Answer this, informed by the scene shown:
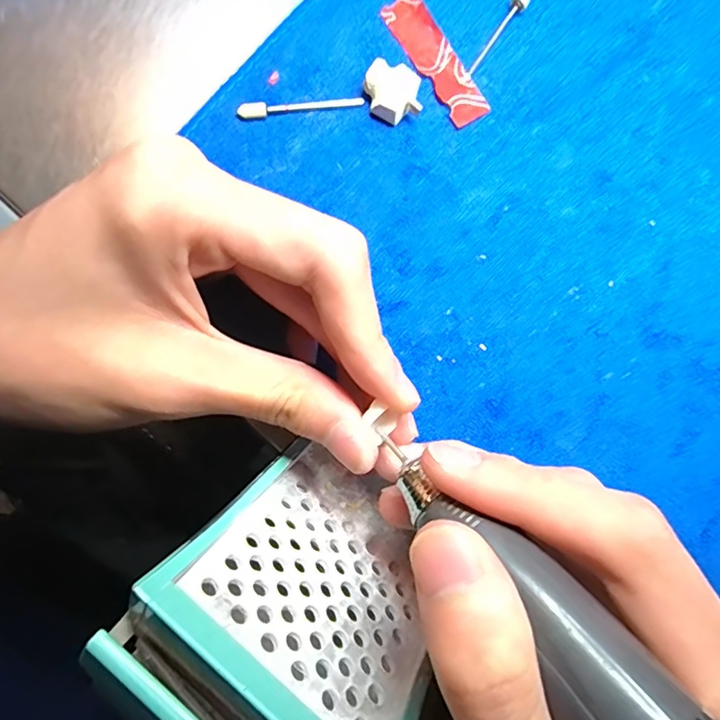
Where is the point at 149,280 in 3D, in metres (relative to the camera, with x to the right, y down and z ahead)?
(-0.052, -0.019, 0.129)

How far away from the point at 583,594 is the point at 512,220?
13.9 centimetres

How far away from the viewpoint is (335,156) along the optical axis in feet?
0.680

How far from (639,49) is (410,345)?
0.154 meters

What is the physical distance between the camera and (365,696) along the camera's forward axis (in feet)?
0.425

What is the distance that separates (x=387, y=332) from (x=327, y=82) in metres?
0.103

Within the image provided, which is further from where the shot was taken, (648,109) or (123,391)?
(648,109)

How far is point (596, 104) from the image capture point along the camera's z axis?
218 millimetres

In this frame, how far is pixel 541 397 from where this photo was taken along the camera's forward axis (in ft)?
0.633

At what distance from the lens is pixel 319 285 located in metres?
0.130

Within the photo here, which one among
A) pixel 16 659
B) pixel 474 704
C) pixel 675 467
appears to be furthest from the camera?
pixel 16 659

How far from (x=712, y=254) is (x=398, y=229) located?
0.119 metres

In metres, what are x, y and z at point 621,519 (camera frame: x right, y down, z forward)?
(0.055, 0.034, 0.111)

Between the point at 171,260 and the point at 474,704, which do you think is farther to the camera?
the point at 171,260

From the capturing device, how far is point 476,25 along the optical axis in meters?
0.222

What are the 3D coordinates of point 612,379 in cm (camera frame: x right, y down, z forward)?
(9.2, 0.7, 19.5)

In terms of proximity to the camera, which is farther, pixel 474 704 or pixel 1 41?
pixel 1 41

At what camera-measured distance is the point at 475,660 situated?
9.6 centimetres

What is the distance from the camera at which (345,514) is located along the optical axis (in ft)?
0.567

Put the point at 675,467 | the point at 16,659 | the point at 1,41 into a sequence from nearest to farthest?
1. the point at 675,467
2. the point at 1,41
3. the point at 16,659

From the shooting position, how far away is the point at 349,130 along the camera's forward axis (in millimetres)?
210

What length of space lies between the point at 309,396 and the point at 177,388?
3.5 centimetres

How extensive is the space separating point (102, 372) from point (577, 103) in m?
0.202
